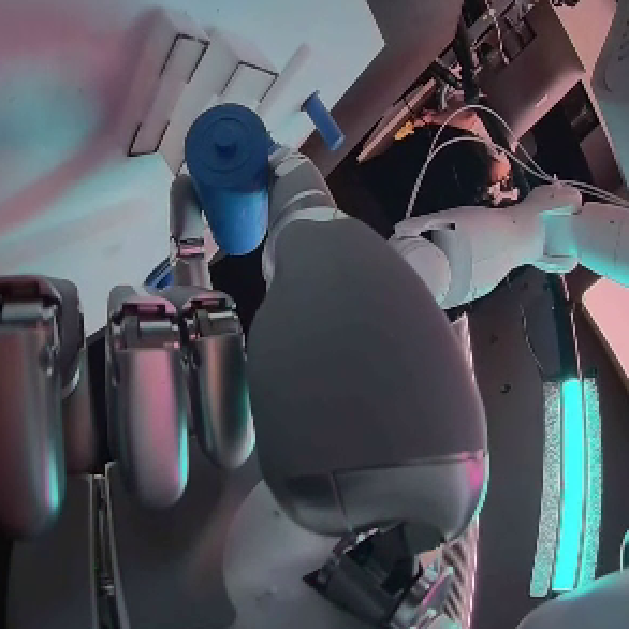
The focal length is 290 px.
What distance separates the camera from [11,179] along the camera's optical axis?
0.064 m

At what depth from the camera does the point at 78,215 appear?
0.382 ft

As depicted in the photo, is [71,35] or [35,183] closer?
[71,35]

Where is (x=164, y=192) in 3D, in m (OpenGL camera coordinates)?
(-0.103, 0.067, -0.172)

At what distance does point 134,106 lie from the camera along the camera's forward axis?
0.088 m

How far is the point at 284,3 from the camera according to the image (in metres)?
0.110

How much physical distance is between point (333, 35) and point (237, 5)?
0.347 ft

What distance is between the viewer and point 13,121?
5.0 cm

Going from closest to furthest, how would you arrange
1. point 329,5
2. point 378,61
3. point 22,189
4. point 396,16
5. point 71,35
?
point 71,35 < point 22,189 < point 329,5 < point 396,16 < point 378,61

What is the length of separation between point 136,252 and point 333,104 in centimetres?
24.2

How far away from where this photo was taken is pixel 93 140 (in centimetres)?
8.9

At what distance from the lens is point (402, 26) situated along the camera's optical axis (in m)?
0.256

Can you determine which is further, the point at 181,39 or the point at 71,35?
the point at 181,39

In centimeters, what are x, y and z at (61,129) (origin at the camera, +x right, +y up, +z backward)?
(-9.5, 5.4, -7.1)

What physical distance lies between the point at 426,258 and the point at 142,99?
0.341m

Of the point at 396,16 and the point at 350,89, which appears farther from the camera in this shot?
the point at 350,89

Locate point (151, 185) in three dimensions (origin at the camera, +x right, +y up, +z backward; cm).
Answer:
(-10.2, 6.4, -15.3)

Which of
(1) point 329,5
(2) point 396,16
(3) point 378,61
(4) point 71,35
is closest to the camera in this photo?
(4) point 71,35

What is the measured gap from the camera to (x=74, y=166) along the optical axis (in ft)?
0.295

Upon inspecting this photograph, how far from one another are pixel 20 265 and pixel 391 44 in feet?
1.274

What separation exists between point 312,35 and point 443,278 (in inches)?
11.44

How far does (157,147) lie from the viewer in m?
0.112

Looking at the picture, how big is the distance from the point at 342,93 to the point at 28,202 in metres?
0.303
